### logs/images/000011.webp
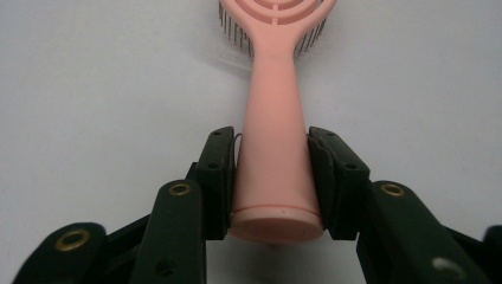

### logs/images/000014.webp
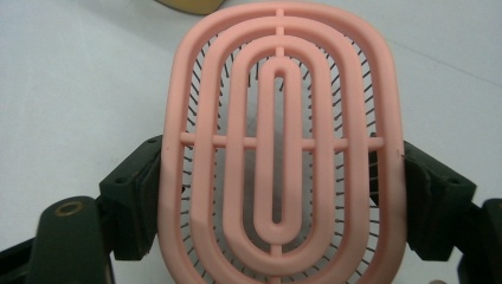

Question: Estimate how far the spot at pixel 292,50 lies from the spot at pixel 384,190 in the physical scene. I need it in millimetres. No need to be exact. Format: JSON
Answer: {"result_mm": 49}

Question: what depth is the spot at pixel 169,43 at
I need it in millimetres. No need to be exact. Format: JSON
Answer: {"result_mm": 171}

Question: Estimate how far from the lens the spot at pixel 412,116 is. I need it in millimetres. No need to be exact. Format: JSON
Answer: {"result_mm": 162}

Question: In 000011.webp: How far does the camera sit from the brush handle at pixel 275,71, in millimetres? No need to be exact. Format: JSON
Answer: {"result_mm": 108}

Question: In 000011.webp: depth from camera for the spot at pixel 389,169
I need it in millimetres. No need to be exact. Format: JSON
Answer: {"result_mm": 128}

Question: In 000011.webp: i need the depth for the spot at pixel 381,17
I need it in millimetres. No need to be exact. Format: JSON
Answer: {"result_mm": 189}

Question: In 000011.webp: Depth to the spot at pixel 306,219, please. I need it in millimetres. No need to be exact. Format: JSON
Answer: {"result_mm": 76}

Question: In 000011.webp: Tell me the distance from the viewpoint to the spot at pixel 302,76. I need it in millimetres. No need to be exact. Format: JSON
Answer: {"result_mm": 158}

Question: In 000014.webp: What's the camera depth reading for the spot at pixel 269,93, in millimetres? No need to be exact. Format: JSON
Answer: {"result_mm": 77}

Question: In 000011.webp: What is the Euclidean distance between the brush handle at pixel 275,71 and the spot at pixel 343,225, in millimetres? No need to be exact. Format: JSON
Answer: {"result_mm": 66}

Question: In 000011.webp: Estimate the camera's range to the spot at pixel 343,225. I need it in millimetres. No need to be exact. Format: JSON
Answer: {"result_mm": 75}

